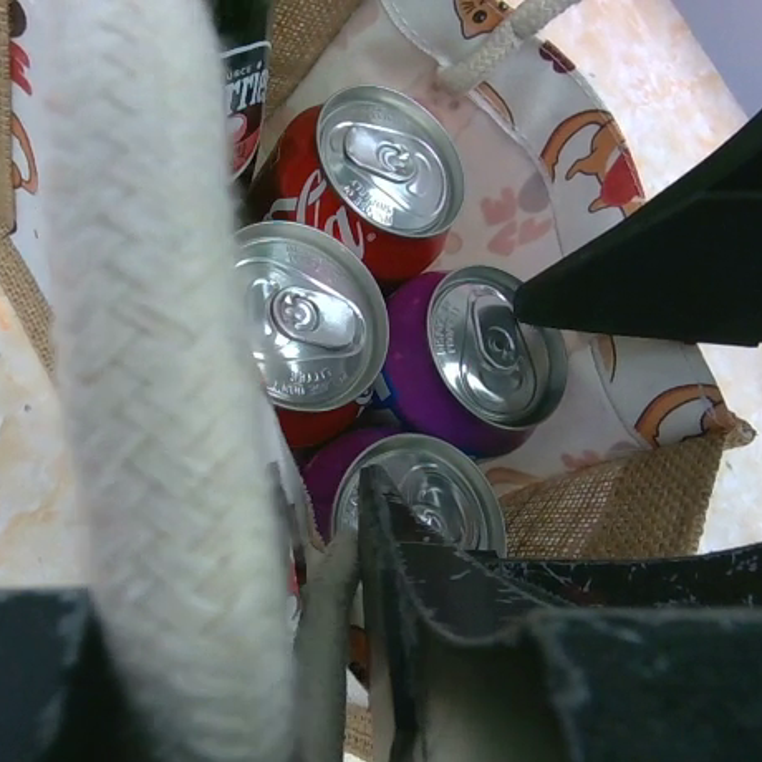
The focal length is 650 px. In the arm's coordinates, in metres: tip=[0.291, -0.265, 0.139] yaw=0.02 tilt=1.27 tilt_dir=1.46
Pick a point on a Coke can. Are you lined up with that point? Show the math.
Coke can: pixel (363, 169)
Spot straight below the gripper: (302, 495)
Error right in the image ≈ 0.014 m
Error up in the image ≈ 0.098 m
Image right, in the arm's axes = (cos(yaw), sin(yaw)) = (cos(0.02), sin(0.02)) = (1.000, 0.020)
Image up, in the arm's axes = (-sin(yaw), cos(yaw)) = (-0.020, 1.000)
Move = error right × image right + error up × image up = 0.014 × (1.000, 0.020) + 0.098 × (-0.020, 1.000) = (0.012, 0.098) m
Target = tip + move = (0.291, -0.265) + (0.012, 0.098) = (0.303, -0.167) m
Distance to move = √(0.012² + 0.098²) = 0.099 m
Lined up (within 0.02 m)? 0.099 ≥ 0.02, so no
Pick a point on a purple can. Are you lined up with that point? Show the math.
Purple can: pixel (472, 376)
Spot straight below the gripper: (302, 495)
Error right in the image ≈ 0.052 m
Error up in the image ≈ 0.039 m
Image right, in the arm's axes = (cos(yaw), sin(yaw)) = (cos(0.02), sin(0.02)) = (1.000, 0.020)
Image up, in the arm's axes = (-sin(yaw), cos(yaw)) = (-0.020, 1.000)
Move = error right × image right + error up × image up = 0.052 × (1.000, 0.020) + 0.039 × (-0.020, 1.000) = (0.051, 0.040) m
Target = tip + move = (0.291, -0.265) + (0.051, 0.040) = (0.342, -0.225) m
Distance to move = √(0.051² + 0.040²) = 0.065 m
Lined up (within 0.02 m)? 0.065 ≥ 0.02, so no
